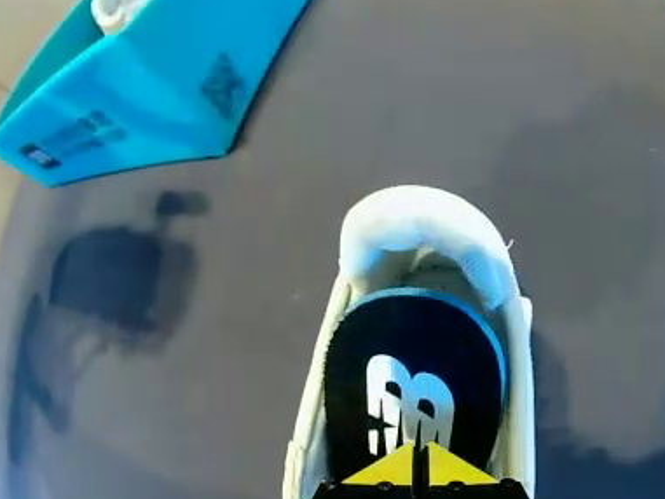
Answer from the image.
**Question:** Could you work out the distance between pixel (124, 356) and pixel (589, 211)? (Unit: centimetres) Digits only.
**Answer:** 35.0

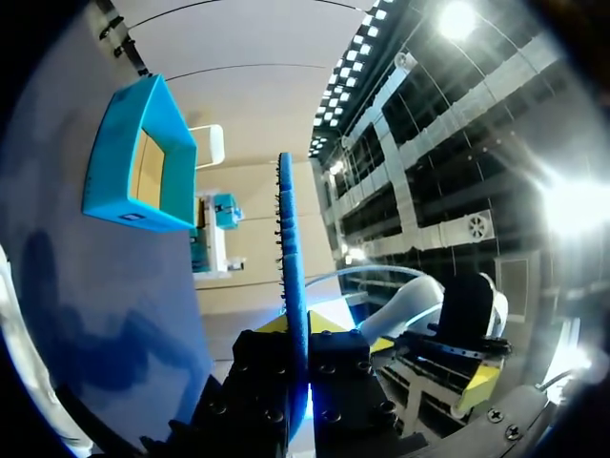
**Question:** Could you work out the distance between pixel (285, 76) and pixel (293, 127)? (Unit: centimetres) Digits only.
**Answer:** 82.5

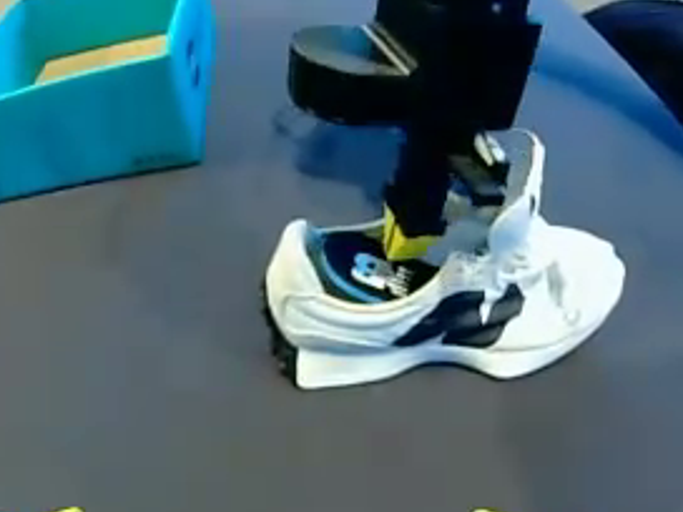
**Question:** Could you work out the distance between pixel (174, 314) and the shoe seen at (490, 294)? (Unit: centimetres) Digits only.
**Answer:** 25.7

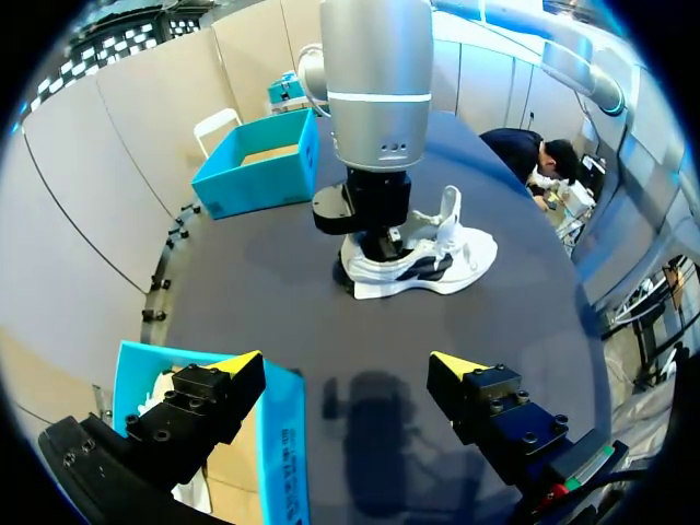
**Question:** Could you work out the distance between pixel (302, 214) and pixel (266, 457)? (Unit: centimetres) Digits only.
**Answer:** 48.7

